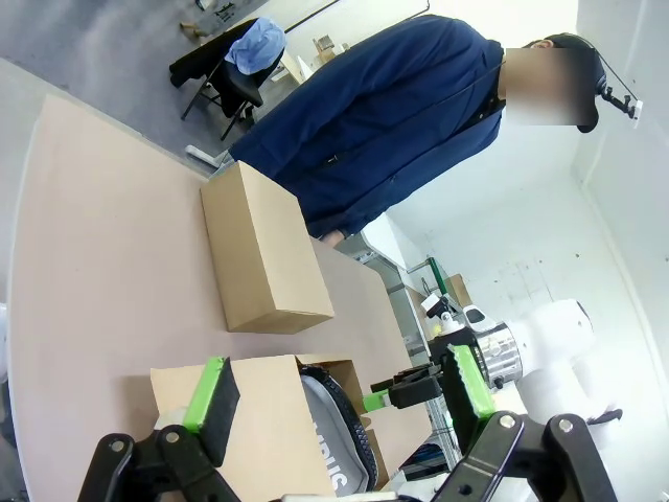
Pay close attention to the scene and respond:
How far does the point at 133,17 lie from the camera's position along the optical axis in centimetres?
179.9

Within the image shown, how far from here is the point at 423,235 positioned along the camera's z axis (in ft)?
12.691

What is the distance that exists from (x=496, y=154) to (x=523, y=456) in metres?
3.330

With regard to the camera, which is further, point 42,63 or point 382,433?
point 42,63

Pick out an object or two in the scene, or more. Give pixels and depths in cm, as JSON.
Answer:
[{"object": "person", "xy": [396, 115], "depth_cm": 76.5}, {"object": "closed cardboard box", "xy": [262, 252], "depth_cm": 50.9}, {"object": "pouch", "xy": [329, 413], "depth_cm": 49.2}]

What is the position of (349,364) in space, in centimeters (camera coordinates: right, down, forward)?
(2.6, 18.4, 63.0)

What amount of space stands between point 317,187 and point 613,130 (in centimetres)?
270.6

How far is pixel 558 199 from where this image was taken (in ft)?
10.588

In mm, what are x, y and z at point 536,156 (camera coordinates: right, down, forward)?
(1835, -909, 3023)

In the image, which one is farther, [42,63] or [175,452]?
[42,63]

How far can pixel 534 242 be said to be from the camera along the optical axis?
3.264 meters

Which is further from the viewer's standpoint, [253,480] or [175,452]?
[253,480]

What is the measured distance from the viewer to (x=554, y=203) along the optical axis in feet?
10.635

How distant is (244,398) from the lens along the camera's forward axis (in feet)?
1.246

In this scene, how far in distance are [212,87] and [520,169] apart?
8.909ft

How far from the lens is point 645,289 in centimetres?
246.3

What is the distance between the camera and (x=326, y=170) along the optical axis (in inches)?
33.69

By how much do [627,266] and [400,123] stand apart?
3153 mm
